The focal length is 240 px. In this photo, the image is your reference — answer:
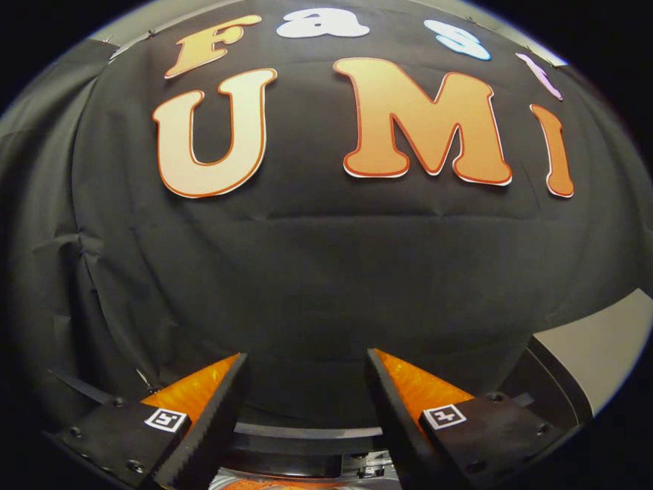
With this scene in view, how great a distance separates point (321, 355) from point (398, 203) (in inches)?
15.99

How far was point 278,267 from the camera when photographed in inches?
18.11

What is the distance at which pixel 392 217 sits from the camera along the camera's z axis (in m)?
0.420

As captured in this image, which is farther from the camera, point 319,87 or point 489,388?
point 489,388

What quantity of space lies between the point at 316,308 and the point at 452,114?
0.529 meters

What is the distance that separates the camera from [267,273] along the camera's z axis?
46.6 centimetres

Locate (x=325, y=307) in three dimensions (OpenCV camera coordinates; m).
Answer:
(-0.002, 0.142, 0.472)

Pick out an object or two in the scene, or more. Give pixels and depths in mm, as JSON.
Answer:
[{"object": "black cloth wall", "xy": [303, 283], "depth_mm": 463}]

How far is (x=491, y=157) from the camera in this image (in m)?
0.379

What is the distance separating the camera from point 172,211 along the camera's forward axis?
464mm

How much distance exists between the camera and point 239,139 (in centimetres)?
41.1

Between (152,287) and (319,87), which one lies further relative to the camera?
(152,287)

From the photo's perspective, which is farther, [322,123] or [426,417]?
[322,123]

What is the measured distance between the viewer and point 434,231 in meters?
0.419

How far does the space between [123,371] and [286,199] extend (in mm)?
805

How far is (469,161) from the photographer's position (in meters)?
0.385

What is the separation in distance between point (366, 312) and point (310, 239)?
0.200 meters

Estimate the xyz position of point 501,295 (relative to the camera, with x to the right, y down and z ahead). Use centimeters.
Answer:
(40.0, 11.9, 43.9)
